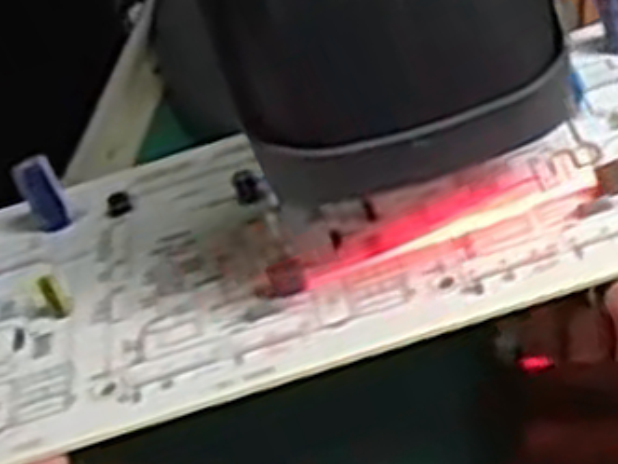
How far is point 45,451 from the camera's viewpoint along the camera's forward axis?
1.120 feet

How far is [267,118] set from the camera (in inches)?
12.71

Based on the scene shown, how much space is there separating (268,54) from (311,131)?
0.020m

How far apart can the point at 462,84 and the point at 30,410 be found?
13.3cm

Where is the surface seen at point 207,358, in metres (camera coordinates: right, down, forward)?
(-0.024, 0.031, 0.348)

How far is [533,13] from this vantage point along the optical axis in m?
0.315

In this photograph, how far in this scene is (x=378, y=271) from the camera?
35.5cm

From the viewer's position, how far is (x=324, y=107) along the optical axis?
1.030 ft

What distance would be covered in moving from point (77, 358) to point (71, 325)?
0.049ft

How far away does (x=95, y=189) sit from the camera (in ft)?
1.380

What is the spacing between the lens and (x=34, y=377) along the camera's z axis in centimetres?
36.4

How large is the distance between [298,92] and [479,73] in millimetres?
40

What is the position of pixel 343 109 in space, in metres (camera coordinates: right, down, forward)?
(0.008, -0.027, 0.313)

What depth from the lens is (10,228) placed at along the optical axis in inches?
16.92

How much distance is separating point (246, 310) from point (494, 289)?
0.206 feet

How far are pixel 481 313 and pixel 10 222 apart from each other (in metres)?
0.164

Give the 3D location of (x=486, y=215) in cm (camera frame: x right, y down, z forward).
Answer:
(4.5, -0.4, 35.9)

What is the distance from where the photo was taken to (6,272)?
0.407 m
